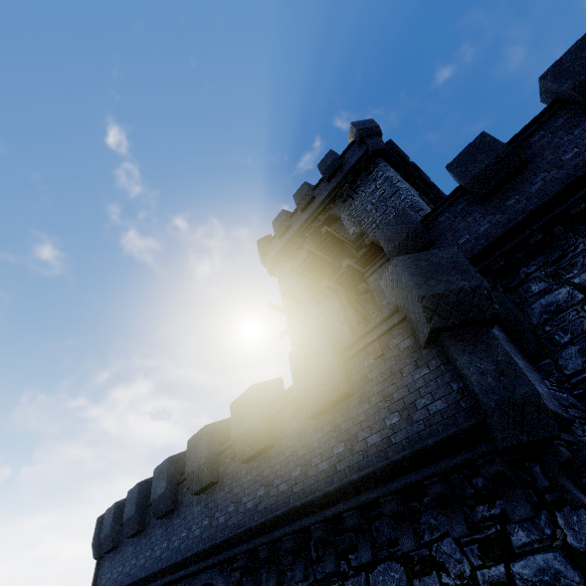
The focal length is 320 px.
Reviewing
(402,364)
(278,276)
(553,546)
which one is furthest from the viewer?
(278,276)

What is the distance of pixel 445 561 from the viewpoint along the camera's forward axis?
16.7 feet

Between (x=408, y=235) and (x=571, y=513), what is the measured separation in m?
7.86

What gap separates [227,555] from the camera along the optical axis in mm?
8530

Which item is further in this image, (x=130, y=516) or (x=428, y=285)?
(x=130, y=516)

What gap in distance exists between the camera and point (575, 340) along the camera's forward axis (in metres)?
7.03

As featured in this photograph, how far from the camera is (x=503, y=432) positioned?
15.3 ft

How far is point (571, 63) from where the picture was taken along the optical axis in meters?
8.32

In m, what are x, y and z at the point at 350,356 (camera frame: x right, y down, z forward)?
(1.37, 1.50, 7.46)

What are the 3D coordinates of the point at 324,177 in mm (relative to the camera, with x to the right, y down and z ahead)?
(2014, -7205, 20073)

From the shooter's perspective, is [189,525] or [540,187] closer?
[540,187]

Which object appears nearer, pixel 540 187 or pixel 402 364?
pixel 402 364

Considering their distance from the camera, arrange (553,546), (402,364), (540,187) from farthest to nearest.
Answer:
(540,187) → (402,364) → (553,546)

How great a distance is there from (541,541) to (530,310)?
5259mm

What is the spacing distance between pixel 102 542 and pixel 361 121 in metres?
26.1

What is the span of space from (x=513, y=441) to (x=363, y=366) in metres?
3.07

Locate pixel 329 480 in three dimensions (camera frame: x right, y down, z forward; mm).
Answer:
(803, 4037, 6781)

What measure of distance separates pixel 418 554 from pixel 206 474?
269 inches

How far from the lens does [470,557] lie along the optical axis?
4863 mm

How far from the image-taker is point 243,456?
29.3 ft

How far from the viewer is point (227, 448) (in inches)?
399

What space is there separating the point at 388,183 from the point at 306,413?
43.1 ft

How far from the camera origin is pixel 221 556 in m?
8.71
